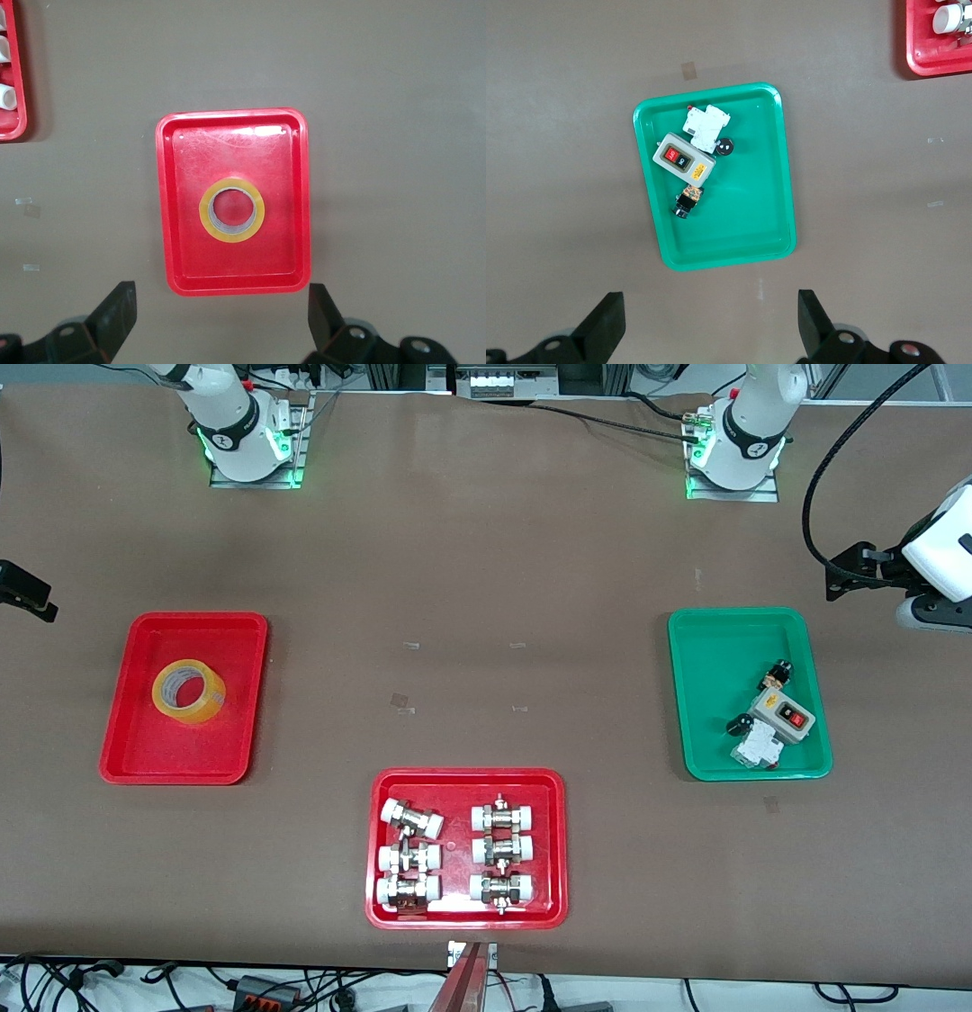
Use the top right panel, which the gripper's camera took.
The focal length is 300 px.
sideways offset the green tray at (736,220) vs gripper
A rough figure will do. Answer in a sentence. Answer: The lateral shift required before the jaws line up with the green tray at (736,220) is 2 cm right.
How far must the end effector move forward until its tips are level with the green tray at (736,220)? A rough figure will do. Answer in a sentence. Answer: For the fingertips to be even with the green tray at (736,220), the arm must advance 42 cm.
